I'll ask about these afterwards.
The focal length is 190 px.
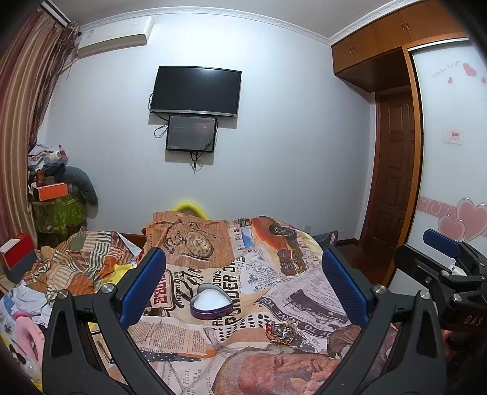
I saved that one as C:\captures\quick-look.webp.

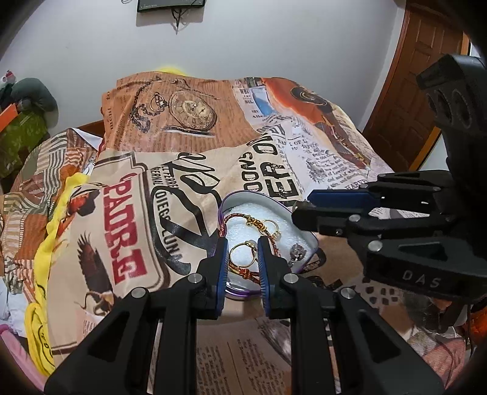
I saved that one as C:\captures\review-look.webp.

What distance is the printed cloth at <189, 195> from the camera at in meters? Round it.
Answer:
0.2 m
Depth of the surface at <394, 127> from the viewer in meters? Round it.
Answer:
1.4 m
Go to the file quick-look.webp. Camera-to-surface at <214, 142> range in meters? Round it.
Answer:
1.5 m
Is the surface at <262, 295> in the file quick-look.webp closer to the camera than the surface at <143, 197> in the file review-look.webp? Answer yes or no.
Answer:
No
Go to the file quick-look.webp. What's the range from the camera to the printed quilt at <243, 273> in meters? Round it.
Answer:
0.5 m
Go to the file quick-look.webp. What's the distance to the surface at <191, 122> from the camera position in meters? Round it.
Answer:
1.4 m
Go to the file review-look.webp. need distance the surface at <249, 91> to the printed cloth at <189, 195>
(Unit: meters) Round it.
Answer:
0.6 m
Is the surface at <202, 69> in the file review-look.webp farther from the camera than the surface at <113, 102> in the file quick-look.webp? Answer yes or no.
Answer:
No
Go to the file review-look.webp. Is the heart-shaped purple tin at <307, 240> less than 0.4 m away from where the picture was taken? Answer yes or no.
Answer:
Yes
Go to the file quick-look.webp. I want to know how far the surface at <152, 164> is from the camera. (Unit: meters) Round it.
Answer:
1.4 m
